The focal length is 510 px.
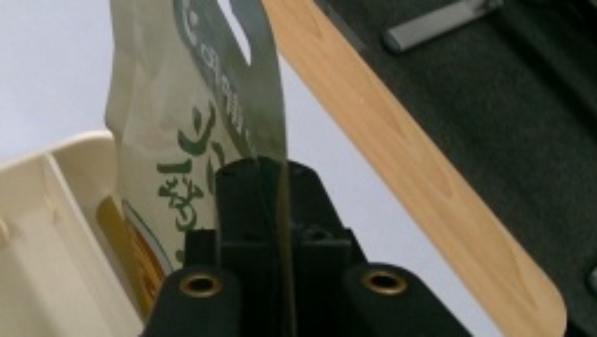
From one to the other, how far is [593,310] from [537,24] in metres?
0.913

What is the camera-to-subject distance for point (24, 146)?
0.234 meters

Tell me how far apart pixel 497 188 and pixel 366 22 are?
0.553 metres

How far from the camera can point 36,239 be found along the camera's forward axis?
0.212 metres

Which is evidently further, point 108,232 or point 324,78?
point 324,78

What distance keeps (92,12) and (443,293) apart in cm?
26.1

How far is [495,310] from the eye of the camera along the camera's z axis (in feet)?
1.085

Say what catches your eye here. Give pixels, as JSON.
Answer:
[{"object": "pouch", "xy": [193, 85]}]

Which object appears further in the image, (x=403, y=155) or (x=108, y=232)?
(x=403, y=155)

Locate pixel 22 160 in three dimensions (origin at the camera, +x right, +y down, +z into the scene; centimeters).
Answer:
(-10.4, -0.3, 17.8)

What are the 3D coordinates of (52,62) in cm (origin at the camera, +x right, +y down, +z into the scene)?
(-13.4, -5.8, 26.0)

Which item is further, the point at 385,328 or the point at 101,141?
the point at 101,141

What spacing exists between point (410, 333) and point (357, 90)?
0.314 meters

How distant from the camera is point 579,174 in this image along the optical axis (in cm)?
152.6

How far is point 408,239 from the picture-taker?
31.3 cm

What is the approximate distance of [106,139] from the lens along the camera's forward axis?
0.191 meters

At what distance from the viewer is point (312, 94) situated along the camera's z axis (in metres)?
0.344

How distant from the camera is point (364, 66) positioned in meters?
0.383
